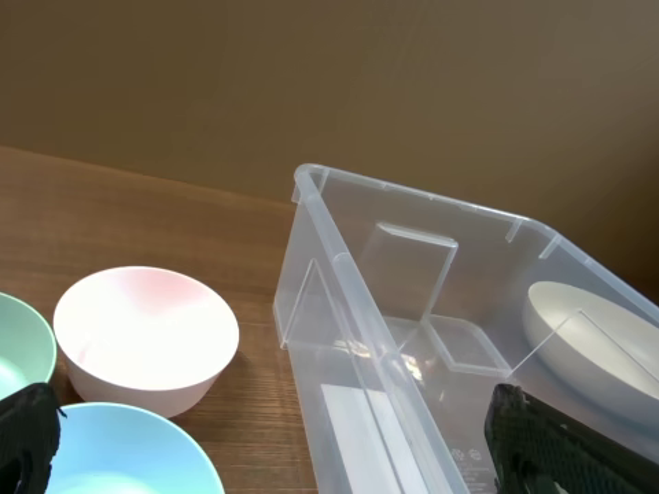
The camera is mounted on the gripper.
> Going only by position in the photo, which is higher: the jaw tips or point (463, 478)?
the jaw tips
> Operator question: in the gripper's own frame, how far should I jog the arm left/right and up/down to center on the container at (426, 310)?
16.0 centimeters to the right and 19.7 centimeters down
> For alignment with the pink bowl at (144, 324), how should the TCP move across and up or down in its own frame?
10.1 centimeters to the left and 13.2 centimeters down
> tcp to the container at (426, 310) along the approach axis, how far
approximately 32.7 centimeters
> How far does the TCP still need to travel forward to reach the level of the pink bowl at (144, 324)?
approximately 21.2 centimeters
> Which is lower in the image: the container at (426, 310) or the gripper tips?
the gripper tips
